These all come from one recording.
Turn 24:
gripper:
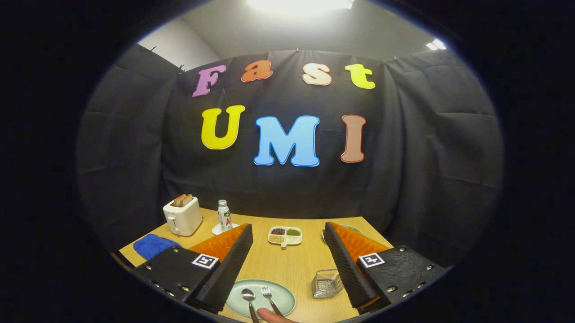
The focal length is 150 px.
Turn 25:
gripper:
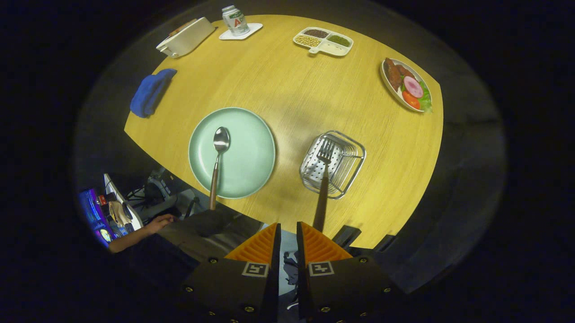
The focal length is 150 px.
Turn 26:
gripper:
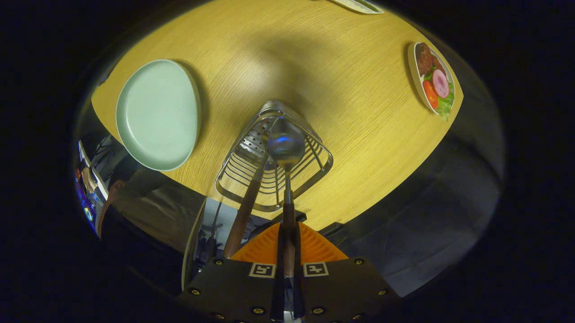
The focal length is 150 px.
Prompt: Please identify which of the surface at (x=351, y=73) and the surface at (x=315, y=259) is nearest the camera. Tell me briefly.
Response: The surface at (x=315, y=259), I think.

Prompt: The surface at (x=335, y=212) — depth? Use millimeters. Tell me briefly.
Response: Somewhere near 375 millimetres.

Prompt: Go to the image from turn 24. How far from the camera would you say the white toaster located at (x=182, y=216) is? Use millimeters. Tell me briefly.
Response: 488 millimetres.

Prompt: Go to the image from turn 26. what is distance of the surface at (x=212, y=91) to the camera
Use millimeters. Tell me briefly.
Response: Approximately 153 millimetres.

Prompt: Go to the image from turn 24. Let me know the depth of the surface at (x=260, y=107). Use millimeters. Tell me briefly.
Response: Depth: 743 millimetres.

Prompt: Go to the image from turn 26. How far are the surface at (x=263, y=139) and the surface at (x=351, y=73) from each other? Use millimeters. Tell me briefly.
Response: About 169 millimetres apart.

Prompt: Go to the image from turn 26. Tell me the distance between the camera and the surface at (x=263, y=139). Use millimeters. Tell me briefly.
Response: About 205 millimetres from the camera.

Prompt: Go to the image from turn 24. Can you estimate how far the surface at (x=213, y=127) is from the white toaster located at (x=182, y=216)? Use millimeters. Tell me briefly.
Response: approx 602 millimetres

